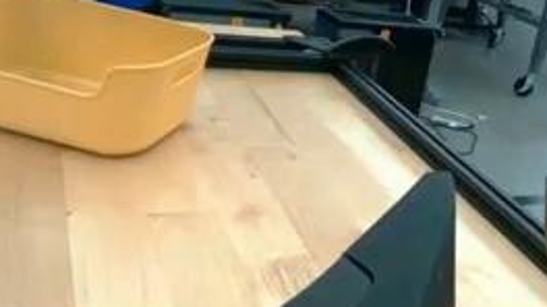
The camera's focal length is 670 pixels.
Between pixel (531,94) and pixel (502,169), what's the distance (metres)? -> The vector from pixel (531,94) to pixel (502,169) has a length of 1.248 metres.
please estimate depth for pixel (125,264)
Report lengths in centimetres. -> Measured from the camera, pixel (125,264) is 42.0 centimetres away.
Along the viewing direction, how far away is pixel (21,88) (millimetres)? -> The estimated depth of pixel (21,88) from the camera is 530 millimetres.
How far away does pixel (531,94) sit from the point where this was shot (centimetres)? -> The distance from the camera to pixel (531,94) is 377.6 centimetres.
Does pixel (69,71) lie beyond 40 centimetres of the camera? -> Yes.
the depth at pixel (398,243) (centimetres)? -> In camera coordinates, pixel (398,243) has a depth of 7.7 centimetres.
